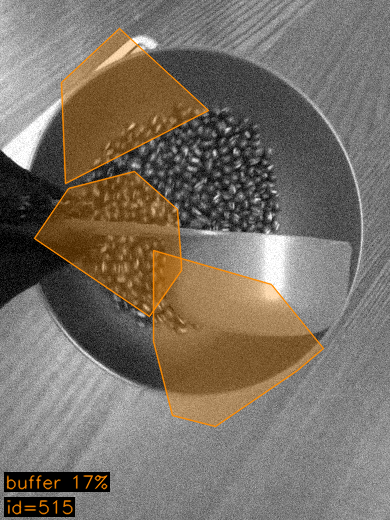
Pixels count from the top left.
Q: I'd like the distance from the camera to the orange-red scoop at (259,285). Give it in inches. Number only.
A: 3.8
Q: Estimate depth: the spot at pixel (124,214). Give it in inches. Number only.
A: 7.8
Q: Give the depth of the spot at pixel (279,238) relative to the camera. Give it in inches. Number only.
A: 3.8
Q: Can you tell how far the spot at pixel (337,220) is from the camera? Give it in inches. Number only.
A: 7.8
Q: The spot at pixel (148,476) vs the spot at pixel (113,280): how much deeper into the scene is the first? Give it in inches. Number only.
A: 2.1
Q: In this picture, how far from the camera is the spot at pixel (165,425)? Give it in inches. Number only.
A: 10.2
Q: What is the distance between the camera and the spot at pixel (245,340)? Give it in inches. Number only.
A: 7.9
